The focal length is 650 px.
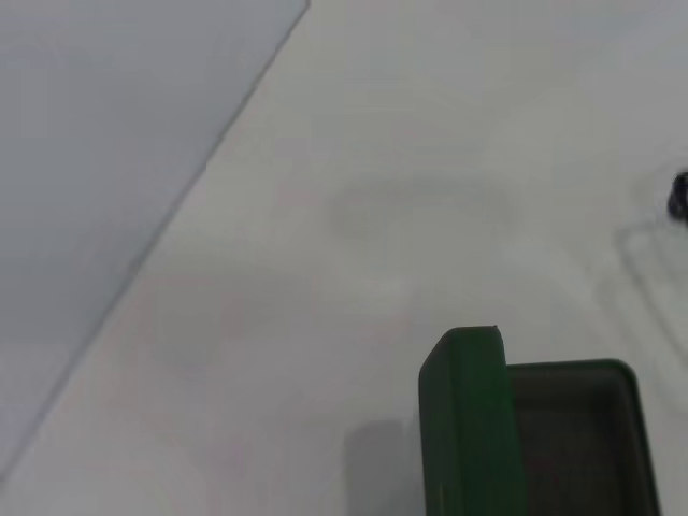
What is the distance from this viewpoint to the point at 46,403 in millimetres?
348

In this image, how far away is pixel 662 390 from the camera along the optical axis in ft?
0.991

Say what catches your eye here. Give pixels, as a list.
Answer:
- case (464, 431)

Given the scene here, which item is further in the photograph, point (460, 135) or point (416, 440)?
point (460, 135)

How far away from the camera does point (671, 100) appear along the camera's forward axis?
0.377 m

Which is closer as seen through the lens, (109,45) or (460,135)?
(109,45)

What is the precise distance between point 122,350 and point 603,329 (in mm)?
250

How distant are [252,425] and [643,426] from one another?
0.179m

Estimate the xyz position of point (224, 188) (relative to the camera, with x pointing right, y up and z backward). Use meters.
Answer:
(-0.068, 0.044, -0.399)

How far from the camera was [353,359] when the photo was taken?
13.14 inches

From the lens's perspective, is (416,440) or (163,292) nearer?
(416,440)

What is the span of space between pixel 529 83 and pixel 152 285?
10.01 inches

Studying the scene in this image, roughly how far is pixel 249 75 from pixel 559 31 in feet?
0.646

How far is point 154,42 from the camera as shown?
33.2 cm

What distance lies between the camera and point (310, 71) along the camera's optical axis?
1.417ft

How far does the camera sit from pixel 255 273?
0.367 m

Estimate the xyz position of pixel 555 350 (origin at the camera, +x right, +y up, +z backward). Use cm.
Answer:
(10.6, -4.4, -31.9)

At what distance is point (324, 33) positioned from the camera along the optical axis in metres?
0.446
